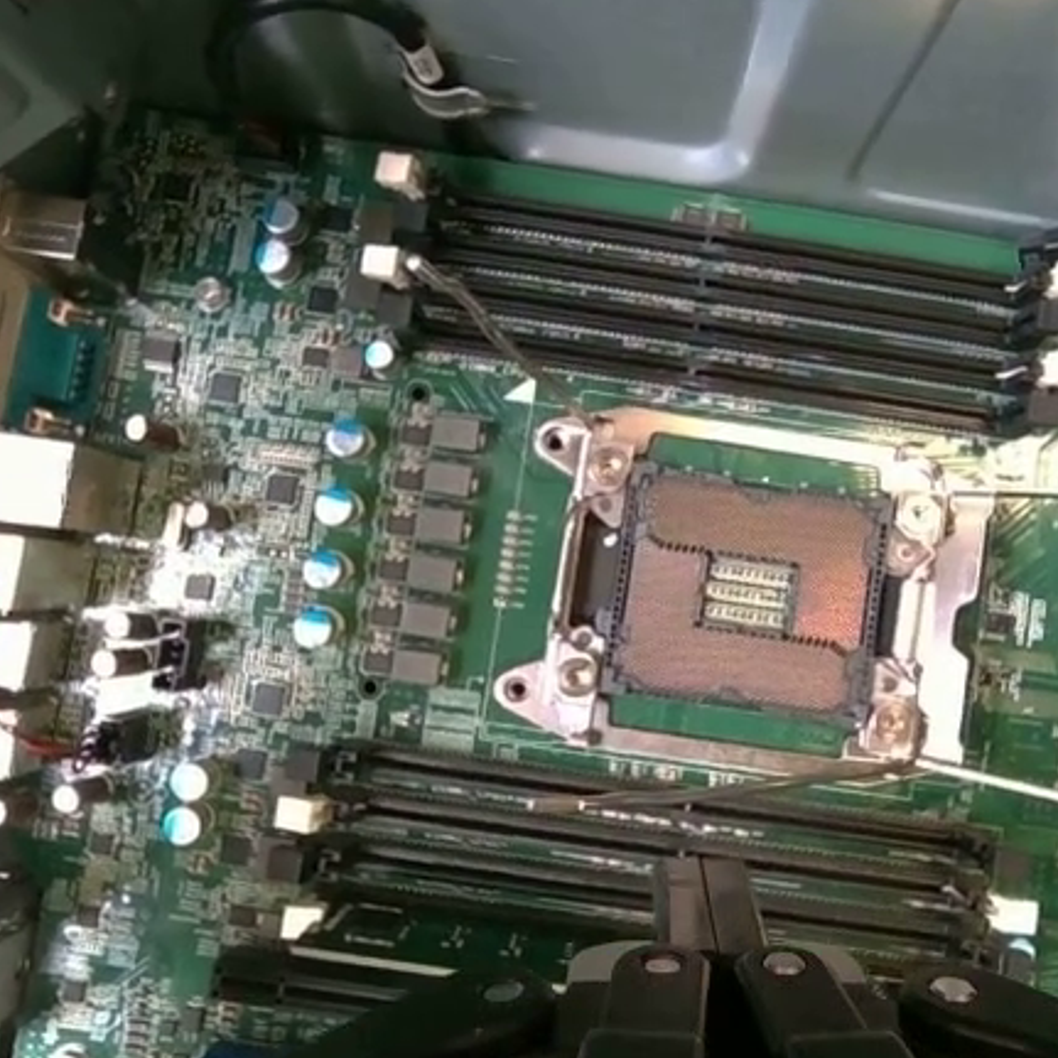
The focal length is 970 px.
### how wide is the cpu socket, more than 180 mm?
no

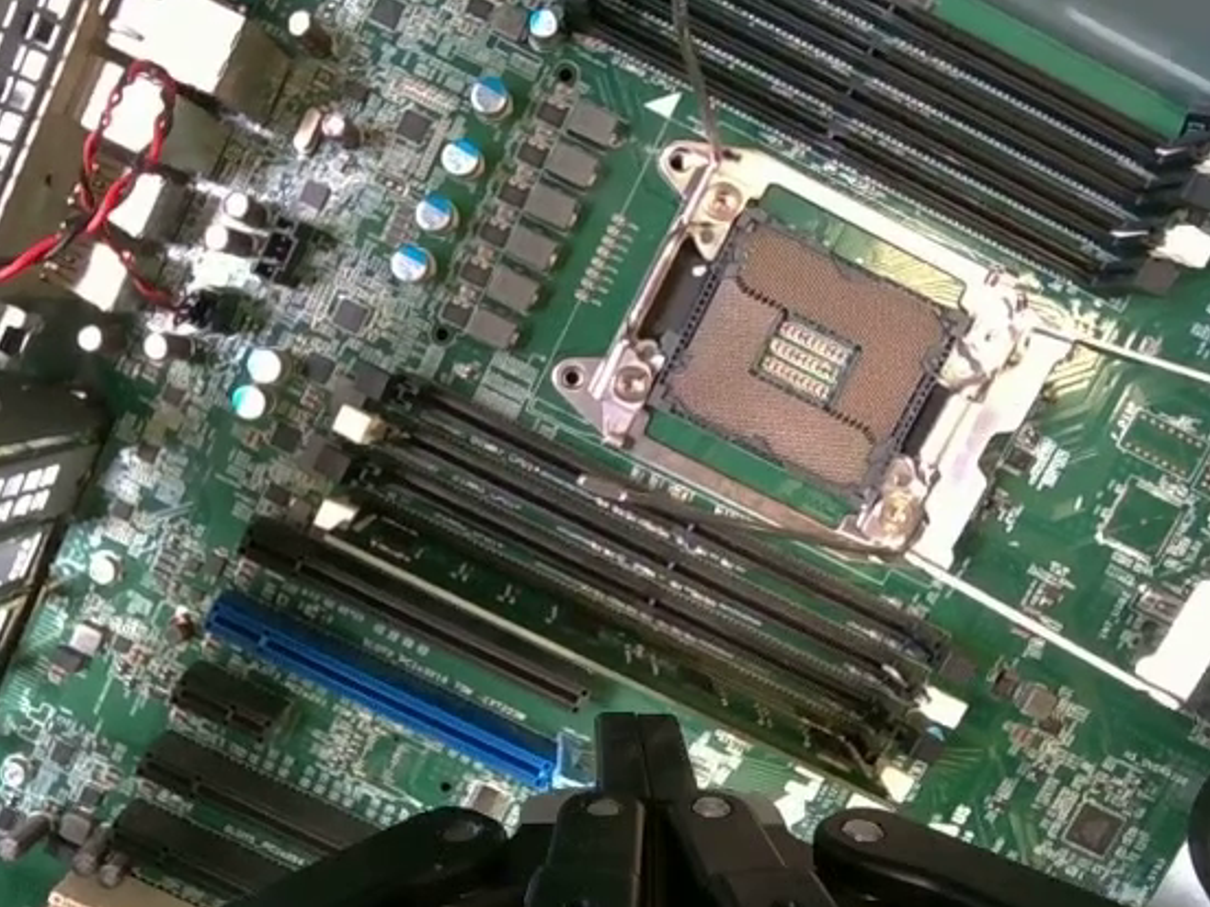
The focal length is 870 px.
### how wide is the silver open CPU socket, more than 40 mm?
yes

